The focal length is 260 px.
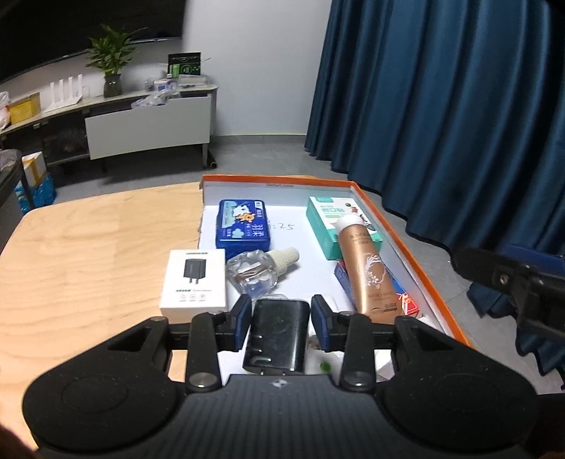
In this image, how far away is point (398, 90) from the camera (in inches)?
41.96

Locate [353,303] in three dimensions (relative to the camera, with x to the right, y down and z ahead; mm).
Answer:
(74, 66, 266)

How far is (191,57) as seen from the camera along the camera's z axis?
1.168m

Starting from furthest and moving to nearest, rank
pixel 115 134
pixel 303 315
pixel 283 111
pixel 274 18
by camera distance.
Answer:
pixel 283 111 > pixel 274 18 > pixel 115 134 > pixel 303 315

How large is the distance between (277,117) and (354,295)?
1759 millimetres

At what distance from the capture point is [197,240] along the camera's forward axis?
0.317 metres

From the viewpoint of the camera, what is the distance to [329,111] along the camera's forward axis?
4.956ft

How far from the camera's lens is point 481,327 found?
0.738 meters

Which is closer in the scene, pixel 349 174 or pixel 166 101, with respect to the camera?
pixel 166 101

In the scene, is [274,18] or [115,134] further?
[274,18]

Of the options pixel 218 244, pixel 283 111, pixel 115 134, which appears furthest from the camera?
pixel 283 111

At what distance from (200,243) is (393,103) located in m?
1.255

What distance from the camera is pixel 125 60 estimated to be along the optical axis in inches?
38.22

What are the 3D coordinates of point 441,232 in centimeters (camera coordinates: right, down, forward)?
(73.0, -4.0, 105.4)

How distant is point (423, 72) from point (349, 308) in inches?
46.36

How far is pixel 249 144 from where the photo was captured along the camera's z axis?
5.821 feet

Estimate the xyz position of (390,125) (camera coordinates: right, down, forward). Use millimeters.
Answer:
(556, -595, 1186)

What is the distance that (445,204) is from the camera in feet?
3.228

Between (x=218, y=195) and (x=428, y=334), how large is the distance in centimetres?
34.1

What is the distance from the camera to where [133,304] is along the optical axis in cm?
23.0

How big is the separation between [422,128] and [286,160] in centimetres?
86.8

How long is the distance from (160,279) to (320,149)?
5.263ft

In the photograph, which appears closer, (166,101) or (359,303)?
(359,303)
